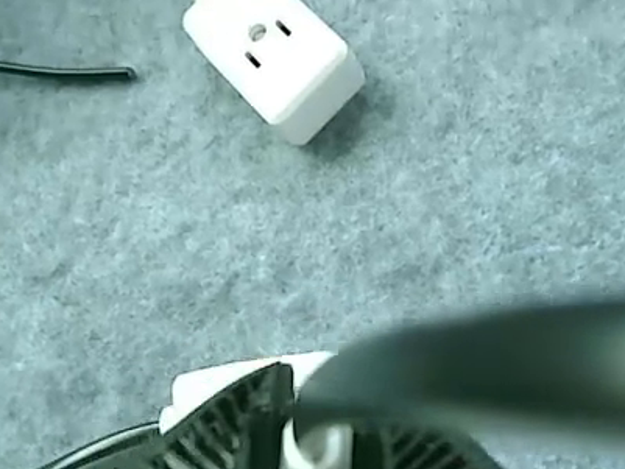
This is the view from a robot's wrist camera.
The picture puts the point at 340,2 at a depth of 0.213 metres.
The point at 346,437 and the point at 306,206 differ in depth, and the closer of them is the point at 346,437.
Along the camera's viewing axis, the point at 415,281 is 0.189 metres out.
